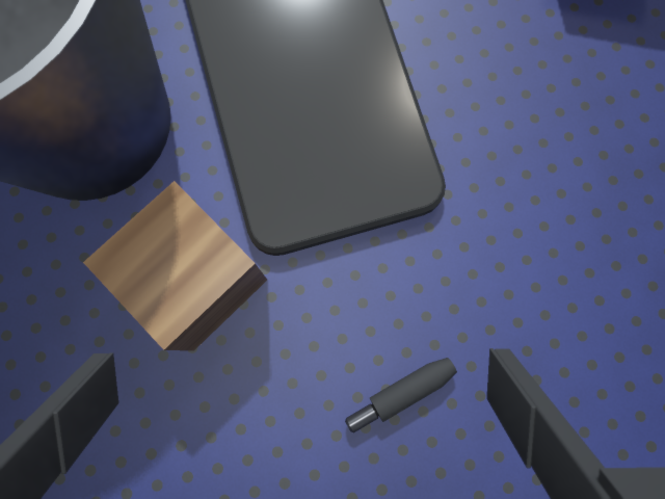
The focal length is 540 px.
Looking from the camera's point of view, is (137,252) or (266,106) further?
(266,106)

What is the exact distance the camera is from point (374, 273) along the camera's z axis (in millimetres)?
197

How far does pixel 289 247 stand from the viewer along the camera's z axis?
19.1 centimetres

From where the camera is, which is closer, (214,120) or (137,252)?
(137,252)

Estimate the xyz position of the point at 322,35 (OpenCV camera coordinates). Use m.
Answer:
(-0.004, -0.081, 0.206)

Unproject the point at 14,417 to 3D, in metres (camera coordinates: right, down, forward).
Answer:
(-0.109, 0.058, 0.186)

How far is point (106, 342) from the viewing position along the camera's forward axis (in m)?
0.19

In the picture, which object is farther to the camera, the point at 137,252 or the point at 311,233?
the point at 311,233

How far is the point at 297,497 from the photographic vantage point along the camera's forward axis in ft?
0.60

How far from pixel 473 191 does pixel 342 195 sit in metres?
0.05

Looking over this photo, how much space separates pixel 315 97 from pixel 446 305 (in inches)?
3.55

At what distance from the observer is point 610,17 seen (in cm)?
21.8

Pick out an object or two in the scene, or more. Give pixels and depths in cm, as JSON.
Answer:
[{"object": "plug", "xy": [403, 393], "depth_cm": 18.0}, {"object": "cube", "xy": [176, 270], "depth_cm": 16.0}, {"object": "phone", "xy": [316, 119], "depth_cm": 19.9}, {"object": "cup", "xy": [79, 97], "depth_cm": 12.9}]

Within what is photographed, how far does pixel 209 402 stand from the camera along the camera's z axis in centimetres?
18.7

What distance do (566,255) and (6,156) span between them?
7.13 inches

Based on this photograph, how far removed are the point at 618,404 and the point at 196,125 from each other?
0.18 metres

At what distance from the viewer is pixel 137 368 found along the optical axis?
0.19m

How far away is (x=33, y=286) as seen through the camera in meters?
0.19
